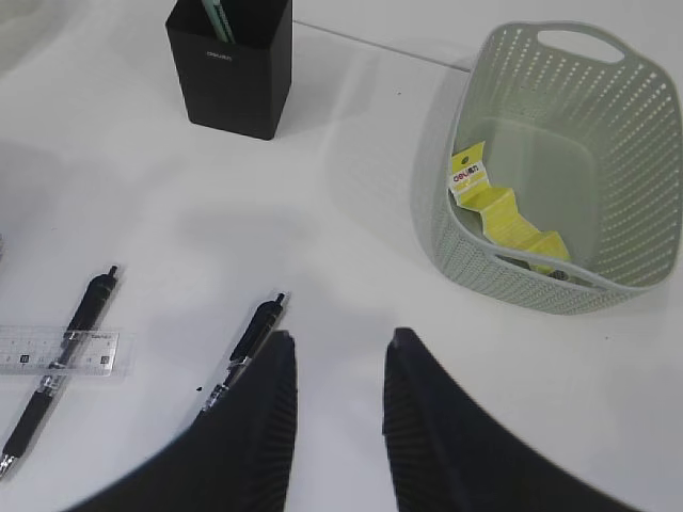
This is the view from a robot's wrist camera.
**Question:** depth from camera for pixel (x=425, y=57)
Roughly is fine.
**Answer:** 511 millimetres, roughly.

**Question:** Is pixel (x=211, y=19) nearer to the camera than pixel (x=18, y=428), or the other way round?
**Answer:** Pixel (x=18, y=428) is nearer the lens.

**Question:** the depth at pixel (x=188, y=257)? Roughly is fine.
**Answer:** That's 394 millimetres.

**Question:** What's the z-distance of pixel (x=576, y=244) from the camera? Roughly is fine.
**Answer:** Approximately 424 millimetres.

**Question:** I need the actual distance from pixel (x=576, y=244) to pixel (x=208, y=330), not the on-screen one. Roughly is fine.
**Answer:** 294 millimetres

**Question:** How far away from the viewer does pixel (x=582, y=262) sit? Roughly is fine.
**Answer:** 416 millimetres from the camera.

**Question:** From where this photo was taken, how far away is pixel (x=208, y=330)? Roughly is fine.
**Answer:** 369 millimetres.

